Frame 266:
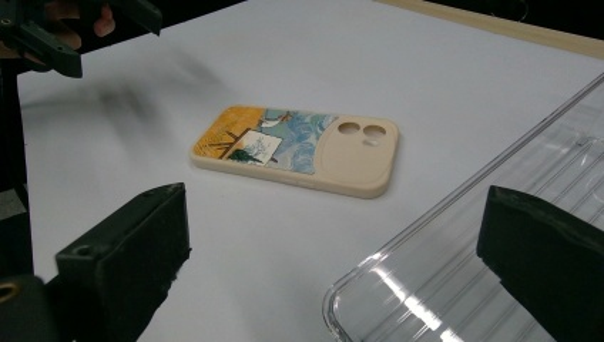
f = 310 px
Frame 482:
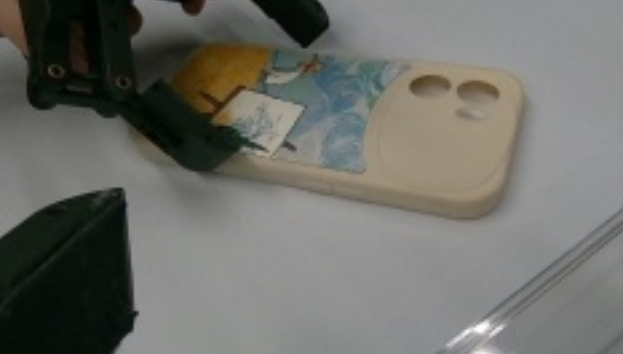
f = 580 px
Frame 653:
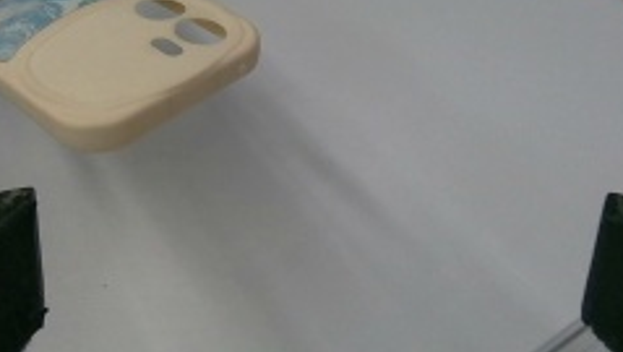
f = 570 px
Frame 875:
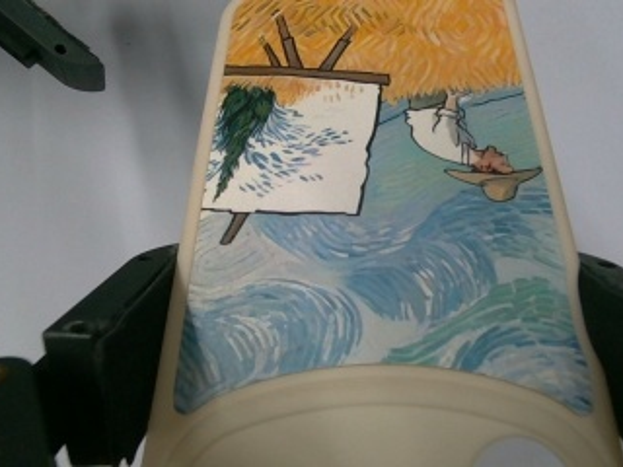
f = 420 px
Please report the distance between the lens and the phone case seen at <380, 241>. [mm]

73mm.

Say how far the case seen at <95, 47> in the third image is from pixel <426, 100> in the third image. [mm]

200mm.

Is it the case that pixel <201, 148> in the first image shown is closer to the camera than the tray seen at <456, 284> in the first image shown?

No.

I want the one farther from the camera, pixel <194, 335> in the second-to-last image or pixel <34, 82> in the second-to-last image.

Pixel <194, 335> in the second-to-last image.

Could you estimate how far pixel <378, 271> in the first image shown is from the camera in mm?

181mm.

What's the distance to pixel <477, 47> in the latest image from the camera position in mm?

92mm.

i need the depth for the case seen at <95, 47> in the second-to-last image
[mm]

180mm.

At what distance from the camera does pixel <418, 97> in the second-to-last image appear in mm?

329mm.

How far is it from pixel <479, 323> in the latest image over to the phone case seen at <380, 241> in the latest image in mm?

21mm.

